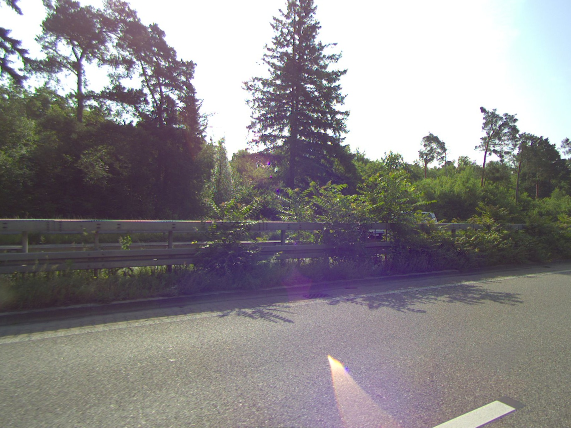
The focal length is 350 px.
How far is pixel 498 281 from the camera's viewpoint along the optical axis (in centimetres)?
833

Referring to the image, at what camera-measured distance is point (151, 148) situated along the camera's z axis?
34054 mm

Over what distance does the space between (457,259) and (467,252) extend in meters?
0.52

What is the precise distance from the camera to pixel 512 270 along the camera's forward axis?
33.5ft

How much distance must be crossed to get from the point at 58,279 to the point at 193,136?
3171 centimetres

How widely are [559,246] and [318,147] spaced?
84.6 feet

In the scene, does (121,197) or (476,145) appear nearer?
(121,197)

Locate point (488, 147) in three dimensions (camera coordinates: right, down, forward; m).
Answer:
(33.56, -10.60, 58.22)

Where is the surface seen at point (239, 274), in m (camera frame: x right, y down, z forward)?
(-0.91, 1.15, 6.91)

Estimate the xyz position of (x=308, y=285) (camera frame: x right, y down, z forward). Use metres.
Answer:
(0.49, 1.45, 7.34)

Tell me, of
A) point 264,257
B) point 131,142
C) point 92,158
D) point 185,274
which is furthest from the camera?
point 92,158

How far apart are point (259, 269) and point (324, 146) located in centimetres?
3066

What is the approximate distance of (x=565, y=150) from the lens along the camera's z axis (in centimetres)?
7729

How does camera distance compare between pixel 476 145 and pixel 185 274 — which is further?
pixel 476 145

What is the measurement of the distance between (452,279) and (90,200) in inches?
1106

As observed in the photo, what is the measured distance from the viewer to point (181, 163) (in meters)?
31.7

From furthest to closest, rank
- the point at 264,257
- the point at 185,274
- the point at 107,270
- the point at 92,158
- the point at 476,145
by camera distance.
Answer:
the point at 476,145
the point at 92,158
the point at 264,257
the point at 185,274
the point at 107,270

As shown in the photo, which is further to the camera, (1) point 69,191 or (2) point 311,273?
(1) point 69,191

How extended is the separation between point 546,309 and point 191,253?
6.32m

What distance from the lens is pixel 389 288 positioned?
7298 mm

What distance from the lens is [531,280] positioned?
849 cm

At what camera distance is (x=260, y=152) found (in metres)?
38.1

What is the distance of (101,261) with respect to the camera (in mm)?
6168
